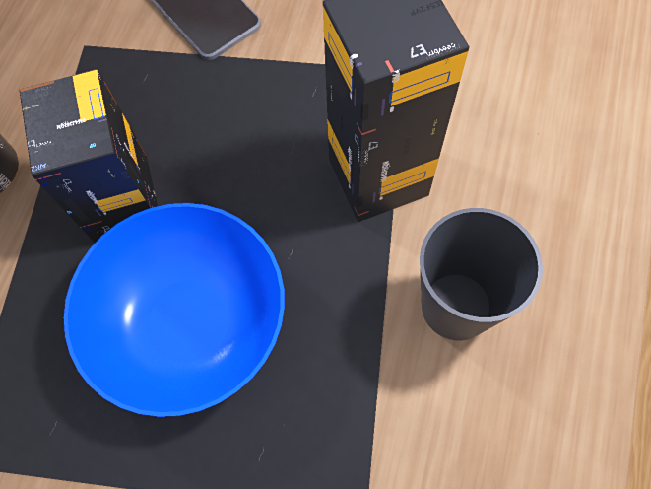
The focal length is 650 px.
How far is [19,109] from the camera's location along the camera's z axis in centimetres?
62.6

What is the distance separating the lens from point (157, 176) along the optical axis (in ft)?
1.95

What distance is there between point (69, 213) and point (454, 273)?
0.32m

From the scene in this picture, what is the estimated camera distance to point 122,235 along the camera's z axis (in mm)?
525

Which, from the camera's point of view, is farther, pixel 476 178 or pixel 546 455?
pixel 476 178

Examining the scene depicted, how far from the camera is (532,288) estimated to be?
1.451 ft

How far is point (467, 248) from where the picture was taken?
50.7 centimetres

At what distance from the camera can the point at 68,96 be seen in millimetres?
473

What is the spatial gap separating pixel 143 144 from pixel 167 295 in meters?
0.15

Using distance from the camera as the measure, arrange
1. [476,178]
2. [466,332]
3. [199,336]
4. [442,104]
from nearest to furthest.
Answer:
[442,104], [466,332], [199,336], [476,178]

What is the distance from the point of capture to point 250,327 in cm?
52.5

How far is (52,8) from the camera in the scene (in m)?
0.67

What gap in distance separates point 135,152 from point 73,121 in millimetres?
83

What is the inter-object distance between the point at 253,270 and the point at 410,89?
20.4 centimetres

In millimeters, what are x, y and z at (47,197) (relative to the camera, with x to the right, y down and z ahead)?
(-253, -43, 588)

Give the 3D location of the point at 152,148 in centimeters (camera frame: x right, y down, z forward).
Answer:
(-16.2, -9.0, 60.5)

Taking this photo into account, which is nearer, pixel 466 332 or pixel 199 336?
pixel 466 332
